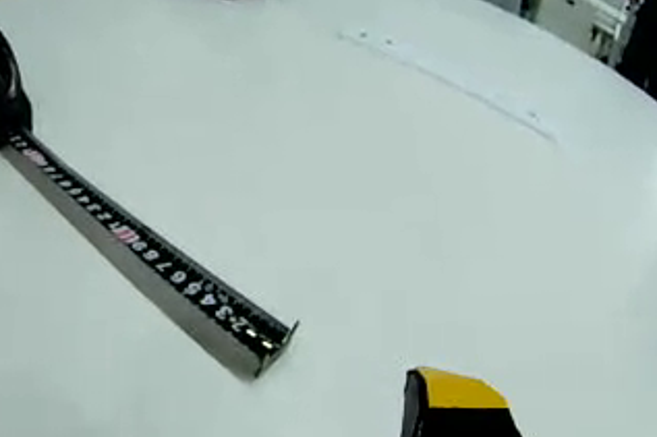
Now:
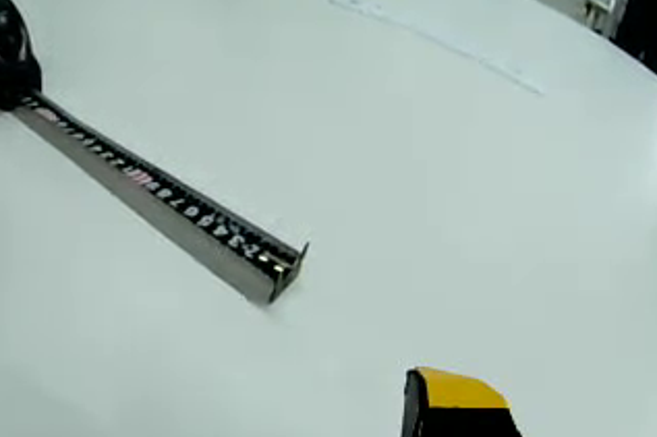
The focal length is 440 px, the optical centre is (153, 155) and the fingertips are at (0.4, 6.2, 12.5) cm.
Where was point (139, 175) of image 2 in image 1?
[126, 232]
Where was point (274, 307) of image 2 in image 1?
[260, 383]
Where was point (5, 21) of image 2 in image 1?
out of view
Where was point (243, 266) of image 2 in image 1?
[229, 340]
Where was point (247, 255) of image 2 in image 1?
[234, 329]
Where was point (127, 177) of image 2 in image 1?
[113, 234]
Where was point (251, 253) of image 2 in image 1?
[239, 327]
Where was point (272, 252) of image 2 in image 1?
[260, 327]
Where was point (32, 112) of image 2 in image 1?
[20, 153]
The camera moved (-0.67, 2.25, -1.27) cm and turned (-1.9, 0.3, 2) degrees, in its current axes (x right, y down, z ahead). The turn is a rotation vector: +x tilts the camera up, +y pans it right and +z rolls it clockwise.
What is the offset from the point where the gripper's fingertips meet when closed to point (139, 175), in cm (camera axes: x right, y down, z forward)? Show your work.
Same point in image 1: (126, 232)
Lens distortion: small
Corrected for the turn = (126, 232) rotated by (1.9, -0.3, -2) degrees = (126, 218)
Disparity in y = 218 - 175 = 43 px
Pixels from centre = 218 - 155 = 63 px
Depth = (focal length · move down - pixels from centre · move ahead) / disparity = (440 · 2.25 - 63 · (-1.27)) / 43 = (990 - (-80.01)) / 43 = 1070.01 / 43 = 24.9 cm
Right of the camera = (x - centre x) · depth / focal length = (139 - 153) · 24.9 / 440 = -0.8 cm
Down from the camera = (y - centre y) · depth / focal length = (175 - 155) · 24.9 / 440 = 1.1 cm
From the fingertips = (right, down, depth) - fingertips = (-0.8, 1.1, 24.9) - (0.4, 6.2, 12.5) = (-1.2, -5.1, 12.4) cm
Would the fingertips close on that exact spot? no
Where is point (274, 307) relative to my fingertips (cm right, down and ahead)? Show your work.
Same point in image 1: (260, 383)
Lens distortion: too large to triangulate
Depth by eye ≈ 18.9 cm
Right of the camera ≈ 5.6 cm
Down from the camera ≈ 7.0 cm
From the fingertips = (right, down, depth) - fingertips = (5.6, 7.0, 18.9) - (0.4, 6.2, 12.5) = (5.2, 0.8, 6.4) cm
Would the fingertips close on that exact spot? no
